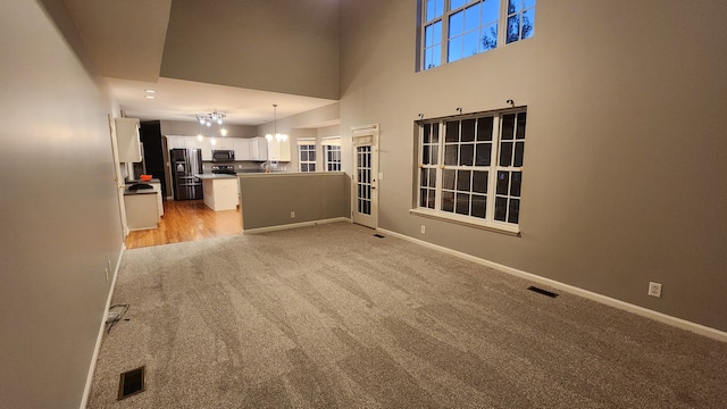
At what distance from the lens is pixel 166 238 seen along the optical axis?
5.46 meters

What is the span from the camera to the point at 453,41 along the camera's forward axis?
4309 mm

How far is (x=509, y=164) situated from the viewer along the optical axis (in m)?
3.83

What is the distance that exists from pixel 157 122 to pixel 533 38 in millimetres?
10657

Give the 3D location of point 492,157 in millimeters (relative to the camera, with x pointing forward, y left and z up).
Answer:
(3975, -1671, 611)

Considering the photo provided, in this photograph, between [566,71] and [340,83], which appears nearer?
[566,71]

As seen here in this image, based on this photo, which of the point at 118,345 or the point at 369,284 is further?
the point at 369,284

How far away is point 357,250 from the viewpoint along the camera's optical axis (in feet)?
15.5

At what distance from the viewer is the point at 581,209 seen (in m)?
3.12

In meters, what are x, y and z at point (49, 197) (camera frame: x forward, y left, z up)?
(1.56, 1.60, 0.04)

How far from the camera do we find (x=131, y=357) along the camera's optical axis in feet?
7.34

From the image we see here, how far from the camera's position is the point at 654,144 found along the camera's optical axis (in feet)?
8.67

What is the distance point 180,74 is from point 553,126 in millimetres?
5224

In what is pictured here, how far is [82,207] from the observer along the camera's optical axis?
7.47ft

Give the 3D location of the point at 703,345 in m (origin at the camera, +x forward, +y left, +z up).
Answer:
(2.38, -2.64, -1.10)

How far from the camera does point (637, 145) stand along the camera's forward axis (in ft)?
8.96

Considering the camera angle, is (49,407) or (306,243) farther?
(306,243)

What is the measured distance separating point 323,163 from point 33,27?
7191mm

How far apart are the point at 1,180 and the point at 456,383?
242 cm

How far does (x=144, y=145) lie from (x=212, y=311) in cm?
952

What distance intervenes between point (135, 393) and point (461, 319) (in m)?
2.44

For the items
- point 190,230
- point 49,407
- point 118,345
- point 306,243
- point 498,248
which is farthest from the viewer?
point 190,230

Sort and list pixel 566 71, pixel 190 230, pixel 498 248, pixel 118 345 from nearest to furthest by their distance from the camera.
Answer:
pixel 118 345 → pixel 566 71 → pixel 498 248 → pixel 190 230
